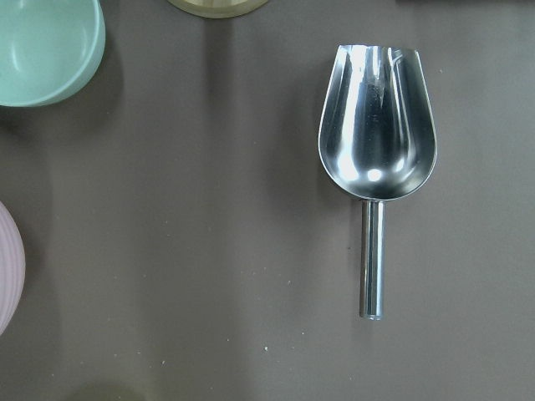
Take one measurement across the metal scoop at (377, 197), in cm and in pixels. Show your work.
Physical span ≈ 23.4 cm
Endpoints: (377, 46), (377, 319)
Apparent span = 319 - 46 = 273 px
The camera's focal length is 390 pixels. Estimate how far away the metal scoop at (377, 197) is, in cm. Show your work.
Distance = focal length × physical span / apparent span = 390 × 23.4 / 273 = 33.4 cm
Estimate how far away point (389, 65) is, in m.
0.338
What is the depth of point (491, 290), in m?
0.357
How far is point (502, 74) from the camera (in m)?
0.354
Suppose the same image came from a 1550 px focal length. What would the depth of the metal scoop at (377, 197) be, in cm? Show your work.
Distance = focal length × physical span / apparent span = 1550 × 23.4 / 273 = 132.9 cm
